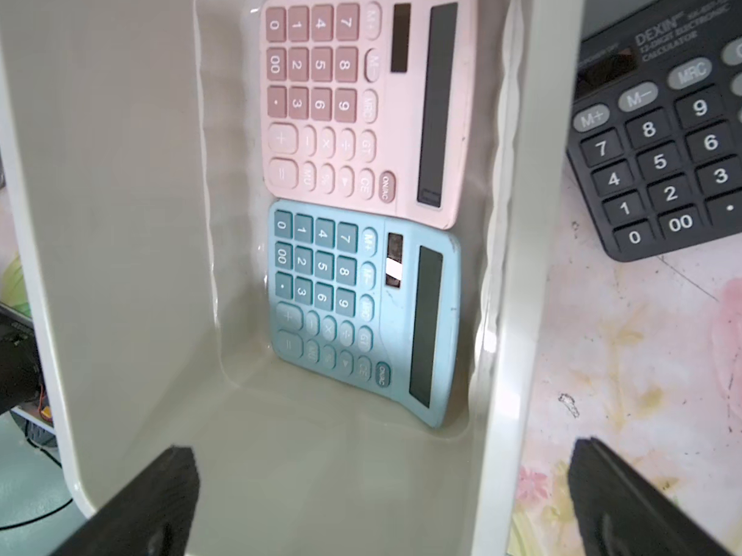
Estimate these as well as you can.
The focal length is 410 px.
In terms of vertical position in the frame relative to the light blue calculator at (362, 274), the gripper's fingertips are further down.
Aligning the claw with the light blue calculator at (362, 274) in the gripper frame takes 13 millimeters left and 55 millimeters down.
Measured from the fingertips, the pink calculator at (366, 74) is 200 millimeters away.
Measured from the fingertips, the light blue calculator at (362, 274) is 175 millimeters away.
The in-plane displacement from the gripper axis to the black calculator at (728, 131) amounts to 164 millimeters right and 41 millimeters up.
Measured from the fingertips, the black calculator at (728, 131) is 214 millimeters away.
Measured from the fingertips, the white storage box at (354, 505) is 152 millimeters away.
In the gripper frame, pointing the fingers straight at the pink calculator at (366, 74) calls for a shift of 9 millimeters left and 58 millimeters up.
